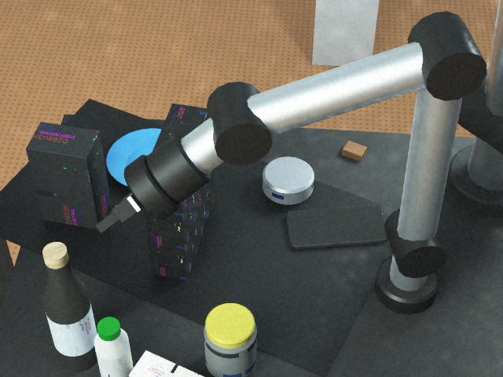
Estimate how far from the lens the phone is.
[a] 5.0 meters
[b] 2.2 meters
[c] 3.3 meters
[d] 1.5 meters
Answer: d
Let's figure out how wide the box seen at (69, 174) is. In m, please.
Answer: 0.1 meters
